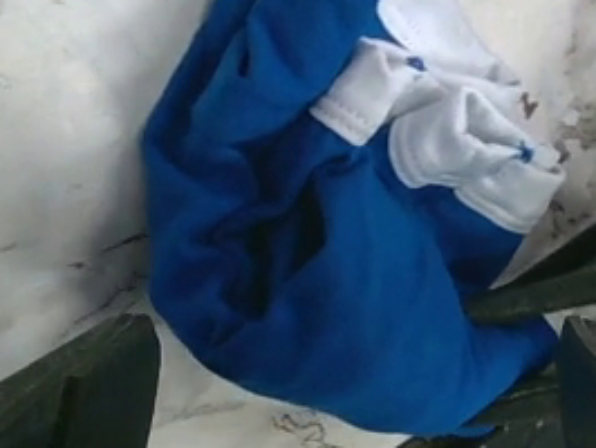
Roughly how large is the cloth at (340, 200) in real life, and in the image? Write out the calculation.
Real size ≈ 10.6 cm
Opposite edges: (213, 5), (477, 411)
Apparent size = √((477 − 213)² + (411 − 5)²) = 484 px
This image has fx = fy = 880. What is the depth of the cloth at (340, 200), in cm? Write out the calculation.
Depth = focal length × real size / apparent size = 880 × 10.6 / 484 = 19.3 cm
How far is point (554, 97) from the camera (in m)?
0.273
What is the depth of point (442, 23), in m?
0.200
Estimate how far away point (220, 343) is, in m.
0.167
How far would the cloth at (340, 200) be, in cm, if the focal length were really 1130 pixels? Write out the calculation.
Depth = focal length × real size / apparent size = 1130 × 10.6 / 484 = 24.7 cm
